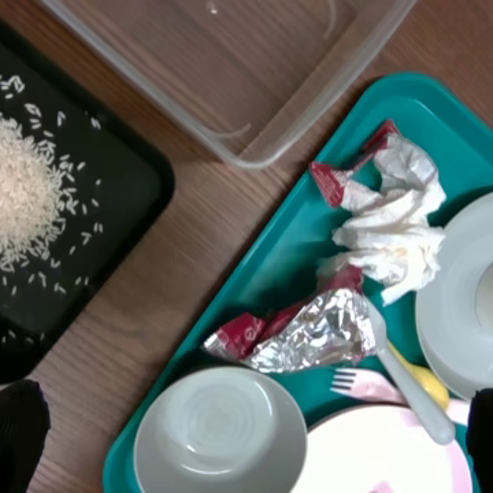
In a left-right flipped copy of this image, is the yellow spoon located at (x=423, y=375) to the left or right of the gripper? Left.
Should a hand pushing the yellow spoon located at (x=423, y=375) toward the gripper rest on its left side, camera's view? No.
